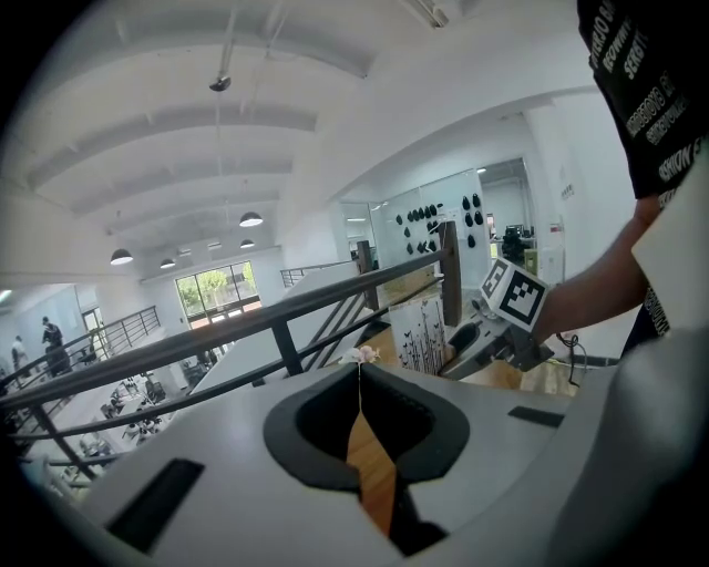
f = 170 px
The spot at (444, 187) is how far from the camera? No need to be exact. Say it as you would aloud.
Ten feet.

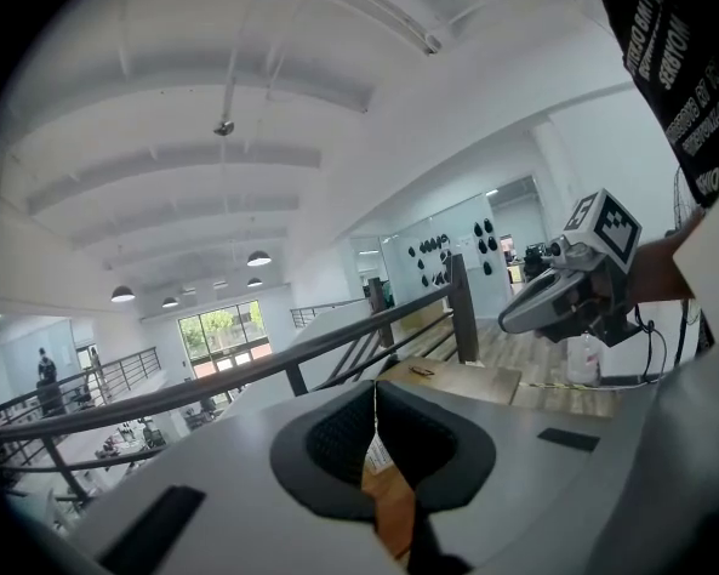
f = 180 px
The spot at (205, 282) is how far from the camera? No need to be exact. Say it as you would aloud.
Fifteen feet.

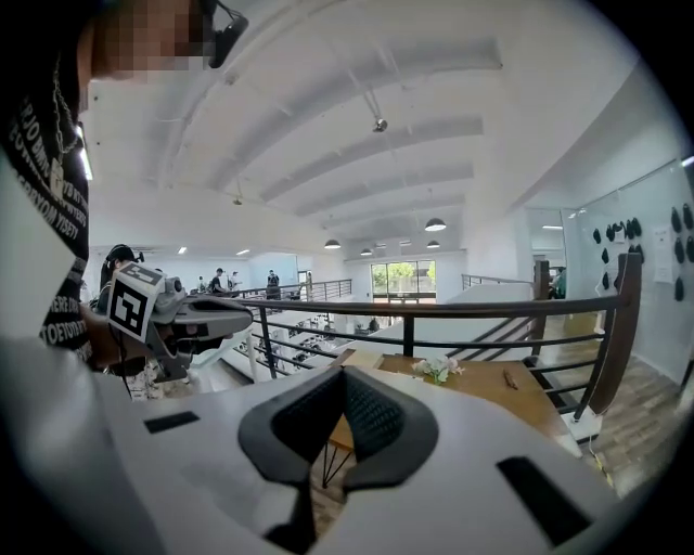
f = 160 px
The spot at (336, 171) is how far from the camera? No need to be exact. Say it as you would aloud.
Eleven feet.

